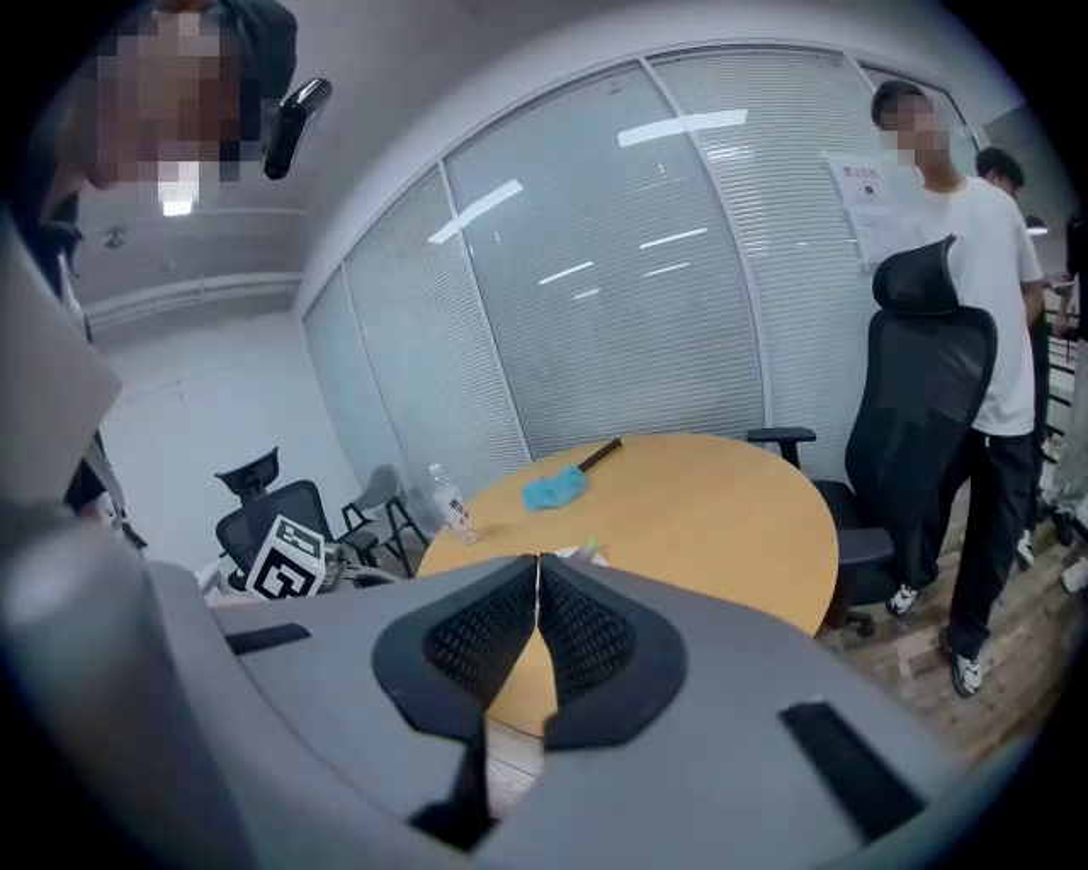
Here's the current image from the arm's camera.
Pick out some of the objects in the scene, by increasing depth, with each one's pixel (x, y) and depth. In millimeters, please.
- clear plastic bottle: [447, 498]; 591 mm
- blue cloth: [570, 483]; 727 mm
- gray chair: [378, 517]; 1658 mm

